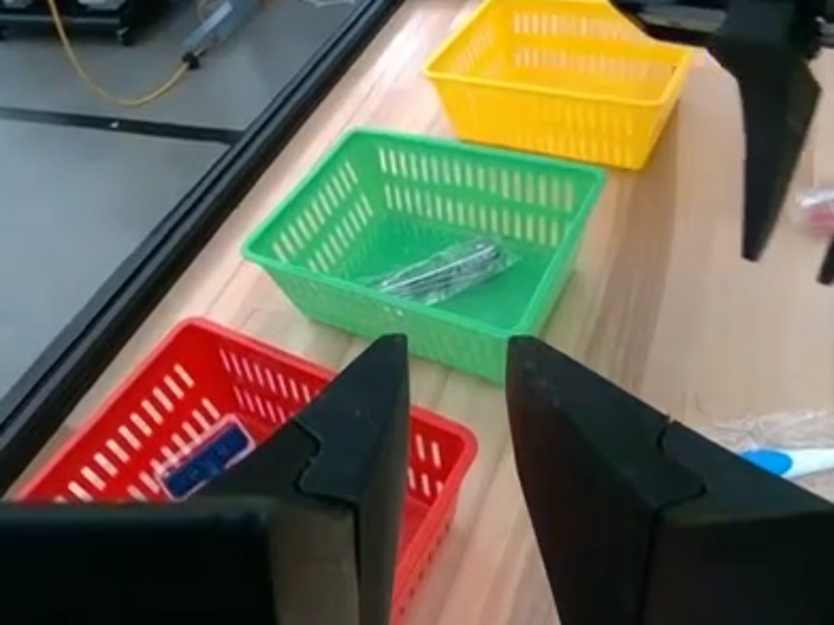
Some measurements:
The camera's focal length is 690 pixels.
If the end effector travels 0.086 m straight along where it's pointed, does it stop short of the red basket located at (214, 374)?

Yes

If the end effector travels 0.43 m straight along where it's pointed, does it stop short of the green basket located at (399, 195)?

No

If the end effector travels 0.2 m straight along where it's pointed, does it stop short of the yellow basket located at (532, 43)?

Yes

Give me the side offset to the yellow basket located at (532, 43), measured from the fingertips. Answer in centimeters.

8.5 cm to the right

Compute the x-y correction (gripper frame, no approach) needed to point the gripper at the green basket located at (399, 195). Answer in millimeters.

10 mm to the left and 54 mm down

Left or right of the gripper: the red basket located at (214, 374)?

Left

